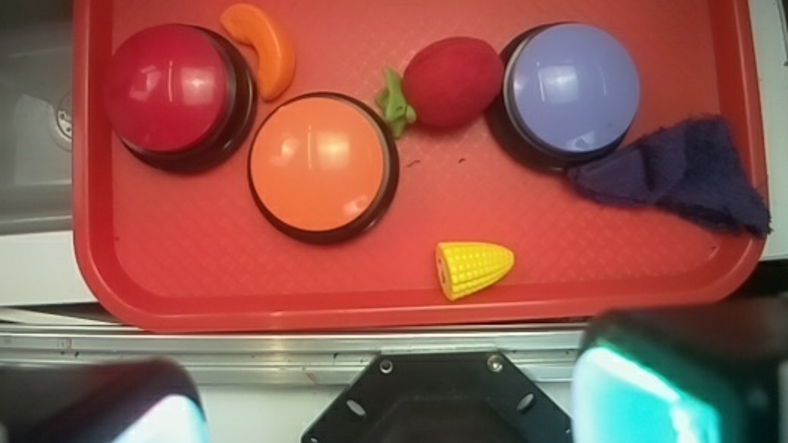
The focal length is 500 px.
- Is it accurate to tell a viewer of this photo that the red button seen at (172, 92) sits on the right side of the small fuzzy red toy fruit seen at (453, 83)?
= no
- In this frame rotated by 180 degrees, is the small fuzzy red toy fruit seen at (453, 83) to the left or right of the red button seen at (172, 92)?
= left
